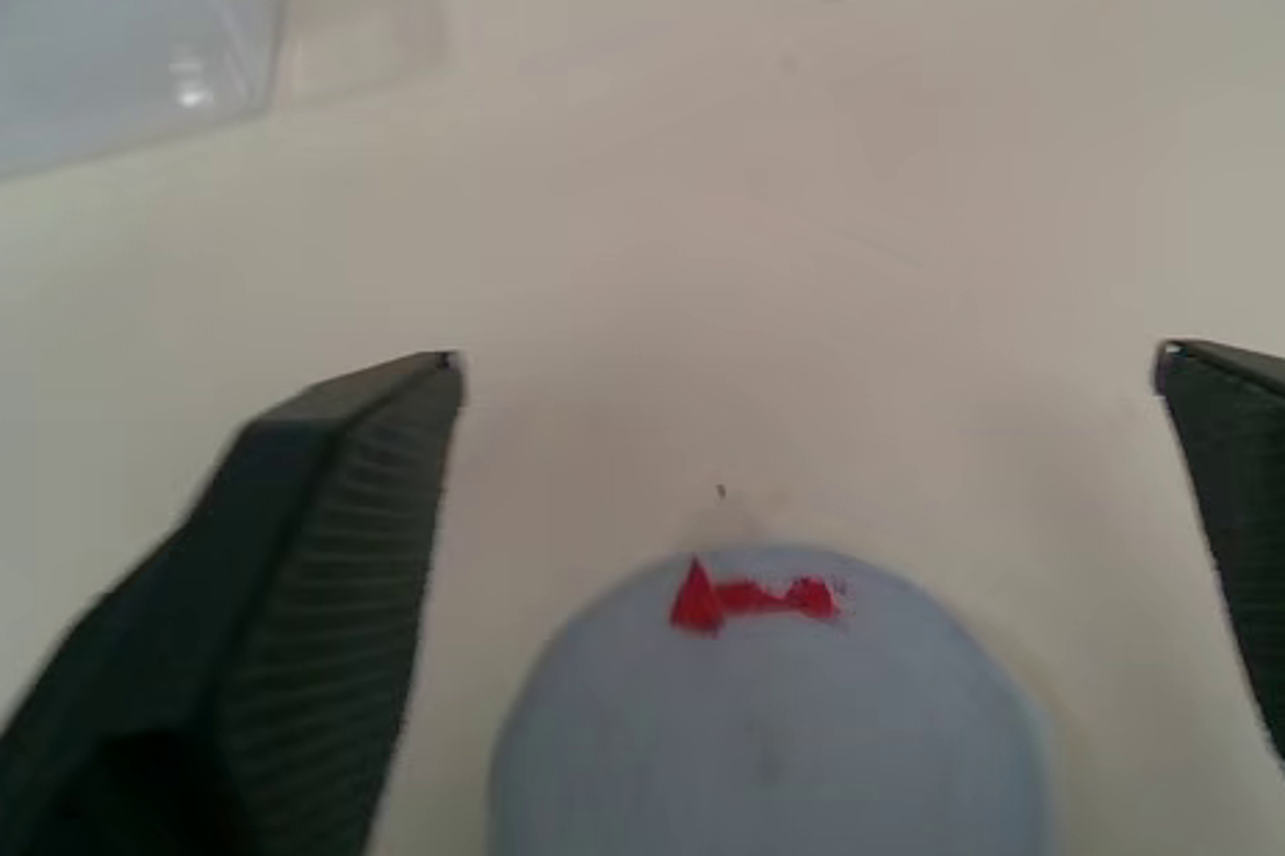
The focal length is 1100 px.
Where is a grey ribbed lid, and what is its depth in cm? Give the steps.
Pixel: (790, 801)
Opposite edges: (494, 770), (1045, 770)
Span in the image = 1045 − 494 = 551 px
True span ≈ 5.2 cm
Distance from the camera = focal length × true span / span in the image = 1100 × 5.2 / 551 = 10.4 cm
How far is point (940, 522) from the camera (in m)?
0.125
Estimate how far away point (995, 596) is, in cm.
11.7
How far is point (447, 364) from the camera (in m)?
0.099
